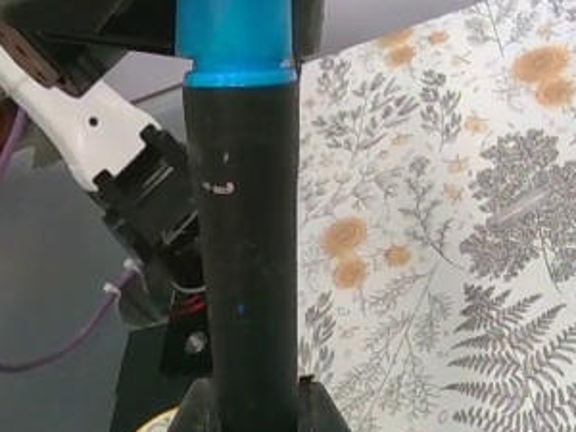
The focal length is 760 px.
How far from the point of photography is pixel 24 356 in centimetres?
69.3

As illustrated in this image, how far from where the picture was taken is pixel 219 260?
10.5 centimetres

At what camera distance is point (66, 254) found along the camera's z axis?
77.3 cm

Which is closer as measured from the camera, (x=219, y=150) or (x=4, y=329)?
(x=219, y=150)

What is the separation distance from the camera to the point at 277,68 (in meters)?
0.10

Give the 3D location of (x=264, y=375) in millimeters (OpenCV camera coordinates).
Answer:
(-4, 24, 110)

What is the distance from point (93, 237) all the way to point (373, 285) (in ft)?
1.11

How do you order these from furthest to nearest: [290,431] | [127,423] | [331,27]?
[331,27] → [127,423] → [290,431]

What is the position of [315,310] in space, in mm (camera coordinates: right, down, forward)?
(21, 72, 570)

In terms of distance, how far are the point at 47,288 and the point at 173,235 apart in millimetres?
261

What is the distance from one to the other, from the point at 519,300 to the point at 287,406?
16.32 inches

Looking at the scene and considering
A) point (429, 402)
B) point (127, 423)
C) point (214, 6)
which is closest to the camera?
point (214, 6)

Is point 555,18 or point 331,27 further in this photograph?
point 331,27

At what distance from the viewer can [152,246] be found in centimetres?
53.8

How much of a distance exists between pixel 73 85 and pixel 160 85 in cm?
61.1

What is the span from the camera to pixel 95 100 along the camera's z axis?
51.7cm

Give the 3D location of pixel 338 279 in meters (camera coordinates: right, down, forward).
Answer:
(0.039, 0.049, 0.582)

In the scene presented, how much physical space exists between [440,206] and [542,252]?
0.313 feet

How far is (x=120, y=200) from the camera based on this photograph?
1.723 feet

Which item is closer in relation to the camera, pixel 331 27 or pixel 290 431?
pixel 290 431

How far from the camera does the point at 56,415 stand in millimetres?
621

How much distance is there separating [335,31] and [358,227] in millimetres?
291

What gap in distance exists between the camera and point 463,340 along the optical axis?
496 millimetres
